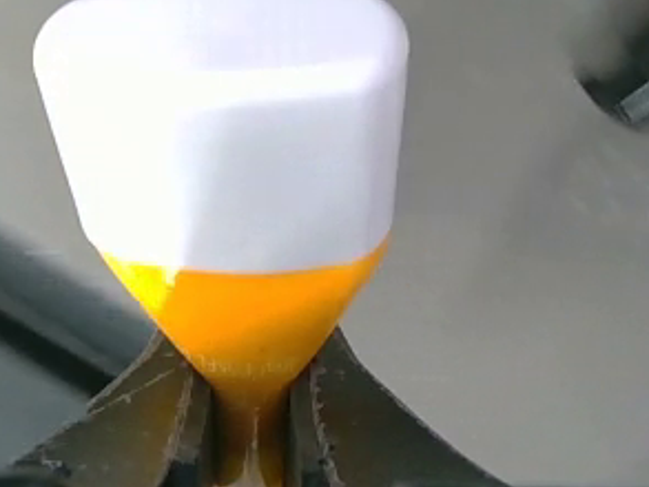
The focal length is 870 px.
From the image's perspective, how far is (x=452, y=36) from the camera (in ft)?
0.713

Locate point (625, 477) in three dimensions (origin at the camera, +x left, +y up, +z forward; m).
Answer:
(-0.088, -0.068, 0.265)

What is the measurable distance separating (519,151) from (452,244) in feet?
0.106

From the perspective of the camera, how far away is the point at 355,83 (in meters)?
0.082

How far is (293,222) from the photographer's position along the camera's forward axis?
9.0cm

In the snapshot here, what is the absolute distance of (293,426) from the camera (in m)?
0.088

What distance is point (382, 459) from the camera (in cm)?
7.9

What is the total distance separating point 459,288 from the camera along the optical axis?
0.248 meters

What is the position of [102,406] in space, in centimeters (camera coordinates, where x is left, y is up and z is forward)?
(2.4, -1.7, 9.3)

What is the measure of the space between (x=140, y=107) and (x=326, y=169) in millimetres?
19

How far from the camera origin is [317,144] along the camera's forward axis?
0.085m

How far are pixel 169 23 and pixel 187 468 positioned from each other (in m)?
0.041

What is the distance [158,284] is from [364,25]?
3.6 centimetres

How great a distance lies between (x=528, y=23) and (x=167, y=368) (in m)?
0.146

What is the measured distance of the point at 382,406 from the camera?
0.095 m

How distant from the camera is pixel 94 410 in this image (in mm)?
92

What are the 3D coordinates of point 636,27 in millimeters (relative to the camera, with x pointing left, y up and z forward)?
(-75, 52, 208)
